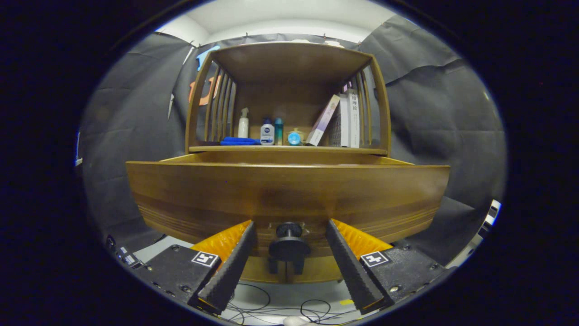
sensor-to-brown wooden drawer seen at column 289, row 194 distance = 136 mm
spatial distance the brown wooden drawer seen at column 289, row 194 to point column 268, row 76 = 655 mm
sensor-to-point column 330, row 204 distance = 142 mm
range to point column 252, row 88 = 598 mm
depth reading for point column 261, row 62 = 423 mm
